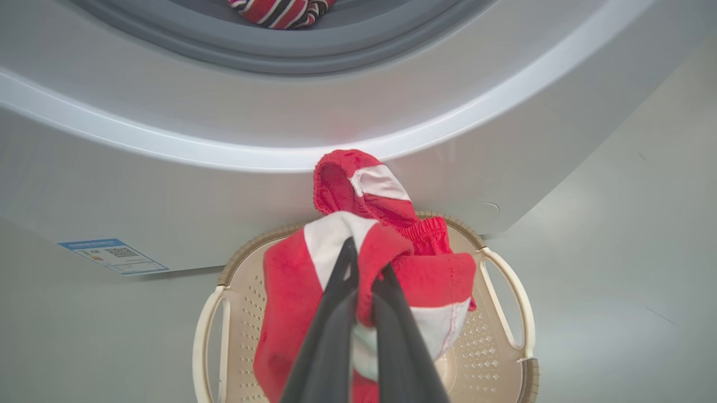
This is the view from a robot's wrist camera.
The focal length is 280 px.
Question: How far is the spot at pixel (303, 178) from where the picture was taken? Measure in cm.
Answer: 23.5 cm

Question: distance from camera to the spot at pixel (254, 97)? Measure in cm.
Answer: 18.3 cm

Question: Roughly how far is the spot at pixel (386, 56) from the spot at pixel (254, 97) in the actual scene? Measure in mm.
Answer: 90 mm

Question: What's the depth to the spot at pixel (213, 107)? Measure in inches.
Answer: 7.2 in

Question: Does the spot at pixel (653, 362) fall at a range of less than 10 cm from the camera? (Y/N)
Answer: N

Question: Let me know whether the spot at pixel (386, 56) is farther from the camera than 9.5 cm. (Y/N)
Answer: Y

